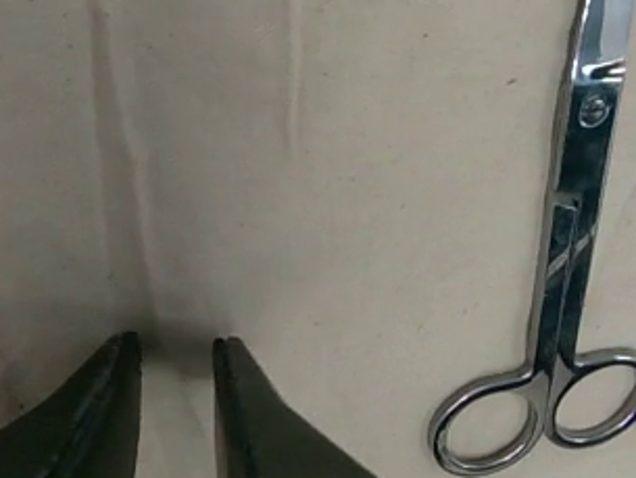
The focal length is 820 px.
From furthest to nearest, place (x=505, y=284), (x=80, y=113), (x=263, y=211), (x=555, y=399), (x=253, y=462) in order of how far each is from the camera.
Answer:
(x=555, y=399) → (x=505, y=284) → (x=263, y=211) → (x=80, y=113) → (x=253, y=462)

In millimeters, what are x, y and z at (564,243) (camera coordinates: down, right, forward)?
(1, 47, 165)

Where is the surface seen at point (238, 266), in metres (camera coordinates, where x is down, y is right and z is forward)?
(0.005, -0.014, 0.143)

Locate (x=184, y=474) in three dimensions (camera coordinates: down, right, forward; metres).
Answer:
(0.048, -0.027, 0.165)

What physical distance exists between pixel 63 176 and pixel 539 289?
0.097 m

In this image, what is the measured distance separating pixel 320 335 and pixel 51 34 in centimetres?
7.6

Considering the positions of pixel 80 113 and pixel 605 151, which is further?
pixel 605 151

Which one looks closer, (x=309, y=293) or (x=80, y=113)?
(x=80, y=113)

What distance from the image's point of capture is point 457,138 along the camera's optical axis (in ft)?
0.478

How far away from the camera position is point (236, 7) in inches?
4.72

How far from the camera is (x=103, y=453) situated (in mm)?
95

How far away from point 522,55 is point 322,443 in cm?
7.9

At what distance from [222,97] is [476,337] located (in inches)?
3.07

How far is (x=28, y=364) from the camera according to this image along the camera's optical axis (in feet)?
0.454

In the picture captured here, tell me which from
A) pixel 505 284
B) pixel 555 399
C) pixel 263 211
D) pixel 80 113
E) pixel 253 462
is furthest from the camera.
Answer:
pixel 555 399

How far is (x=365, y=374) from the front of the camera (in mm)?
168

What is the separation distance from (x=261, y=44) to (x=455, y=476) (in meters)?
0.116

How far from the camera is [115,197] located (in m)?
0.129

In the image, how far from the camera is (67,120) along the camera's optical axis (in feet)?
0.392

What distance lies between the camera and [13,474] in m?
0.079

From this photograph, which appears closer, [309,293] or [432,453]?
[309,293]

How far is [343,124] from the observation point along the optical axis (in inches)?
5.37
